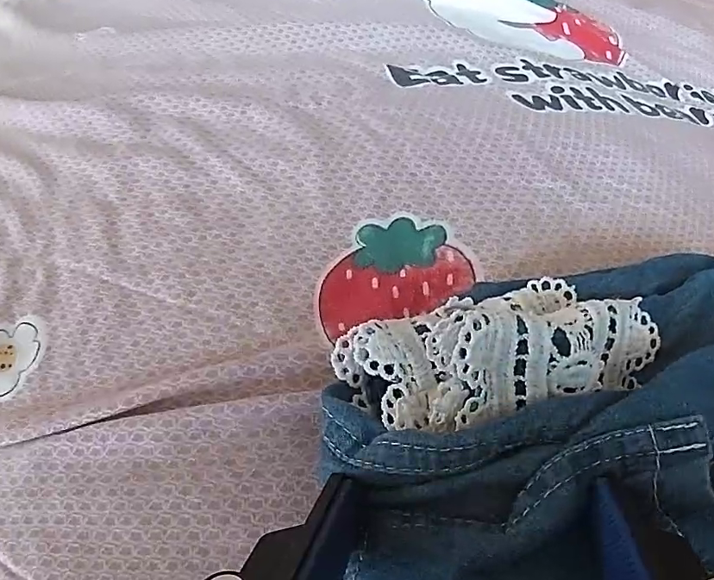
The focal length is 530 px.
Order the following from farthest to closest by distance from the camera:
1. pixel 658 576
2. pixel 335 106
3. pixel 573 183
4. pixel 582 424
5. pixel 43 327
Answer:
pixel 335 106 → pixel 573 183 → pixel 43 327 → pixel 582 424 → pixel 658 576

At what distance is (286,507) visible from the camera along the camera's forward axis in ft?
0.449

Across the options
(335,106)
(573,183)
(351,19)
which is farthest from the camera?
(351,19)

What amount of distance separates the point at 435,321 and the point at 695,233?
0.164 meters

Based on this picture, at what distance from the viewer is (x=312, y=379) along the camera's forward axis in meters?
0.165

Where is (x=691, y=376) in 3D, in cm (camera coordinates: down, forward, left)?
(1.9, 10.6, -7.8)

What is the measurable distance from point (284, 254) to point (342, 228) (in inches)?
0.99

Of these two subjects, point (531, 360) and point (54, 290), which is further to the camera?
point (54, 290)

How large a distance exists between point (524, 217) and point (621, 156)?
79 millimetres

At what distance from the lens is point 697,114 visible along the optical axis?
284mm

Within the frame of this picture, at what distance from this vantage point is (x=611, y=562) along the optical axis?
80 millimetres

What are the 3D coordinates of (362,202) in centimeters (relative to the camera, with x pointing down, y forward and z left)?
(-3.6, 21.4, -0.2)

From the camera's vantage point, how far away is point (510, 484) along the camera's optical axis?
0.333ft

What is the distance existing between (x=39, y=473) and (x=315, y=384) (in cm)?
9.8

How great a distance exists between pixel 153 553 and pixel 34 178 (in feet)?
0.616

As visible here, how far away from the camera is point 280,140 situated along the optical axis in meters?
0.234

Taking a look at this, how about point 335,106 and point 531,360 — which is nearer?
point 531,360

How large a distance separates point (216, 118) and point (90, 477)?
0.171 m

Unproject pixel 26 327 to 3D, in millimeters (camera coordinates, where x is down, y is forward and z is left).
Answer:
(9, 177, 130)

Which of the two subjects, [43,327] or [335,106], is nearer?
[43,327]

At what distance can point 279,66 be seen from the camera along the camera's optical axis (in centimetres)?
27.4

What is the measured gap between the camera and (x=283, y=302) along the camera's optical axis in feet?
0.607

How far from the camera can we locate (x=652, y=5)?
0.385 meters
